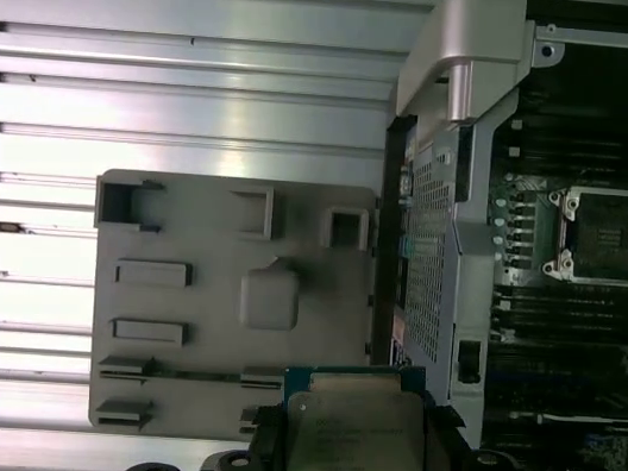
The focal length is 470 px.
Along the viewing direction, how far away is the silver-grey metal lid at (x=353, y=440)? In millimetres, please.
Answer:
140 mm.
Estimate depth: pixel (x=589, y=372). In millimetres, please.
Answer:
364 mm.
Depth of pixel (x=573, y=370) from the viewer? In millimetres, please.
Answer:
364 mm.
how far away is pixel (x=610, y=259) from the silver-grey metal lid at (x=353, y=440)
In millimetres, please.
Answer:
316 mm.
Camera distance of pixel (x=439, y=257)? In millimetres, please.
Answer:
248 mm.
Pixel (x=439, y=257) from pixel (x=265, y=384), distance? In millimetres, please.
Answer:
182 mm.
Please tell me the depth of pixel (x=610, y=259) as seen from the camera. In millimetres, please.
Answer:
361 mm.
